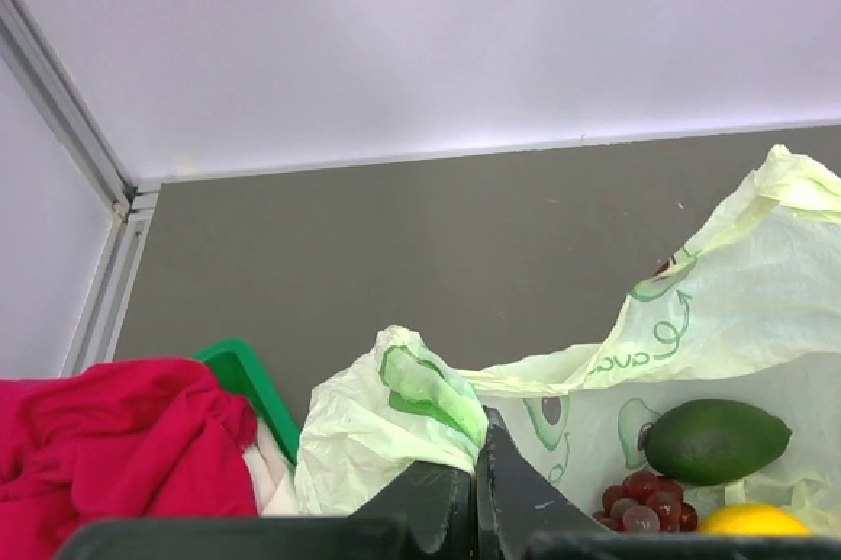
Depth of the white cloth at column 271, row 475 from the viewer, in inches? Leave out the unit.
15.2
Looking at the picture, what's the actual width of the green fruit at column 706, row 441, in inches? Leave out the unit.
2.2
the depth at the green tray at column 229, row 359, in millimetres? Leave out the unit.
419
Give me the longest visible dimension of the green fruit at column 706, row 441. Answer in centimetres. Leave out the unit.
9.3
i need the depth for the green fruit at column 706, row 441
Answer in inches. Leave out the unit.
14.5
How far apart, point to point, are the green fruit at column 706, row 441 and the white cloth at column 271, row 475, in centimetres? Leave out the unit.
29.2
